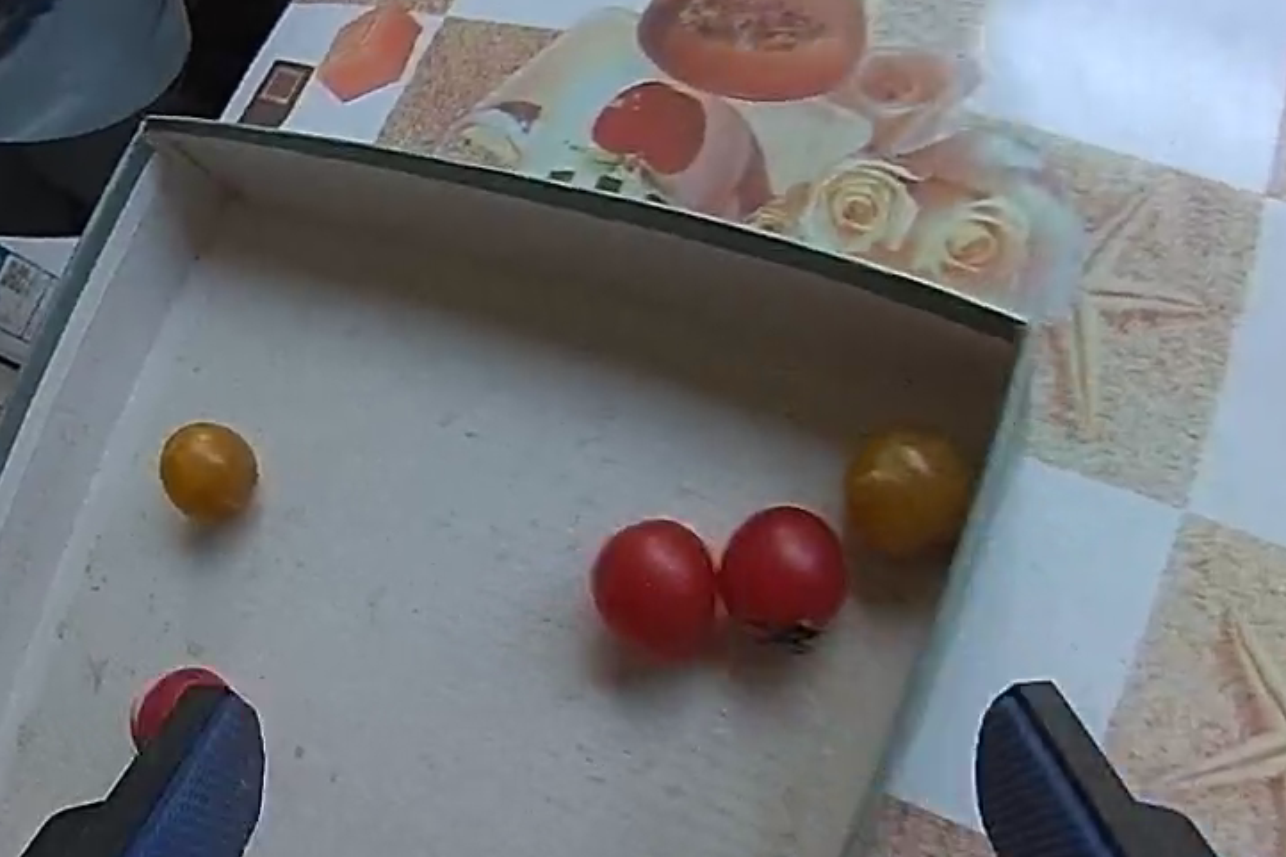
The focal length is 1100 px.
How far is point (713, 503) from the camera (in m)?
0.20
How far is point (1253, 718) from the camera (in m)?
0.15
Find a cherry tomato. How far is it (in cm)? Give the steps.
Position in the image: (658, 567)
Endpoints: (652, 521), (652, 654)
Size in the image = 654 - 521 = 133 px
Physical size ≈ 2.3 cm
Depth = focal length × physical size / size in the image = 1100 × 2.3 / 133 = 19.0 cm
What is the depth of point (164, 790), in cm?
9.0
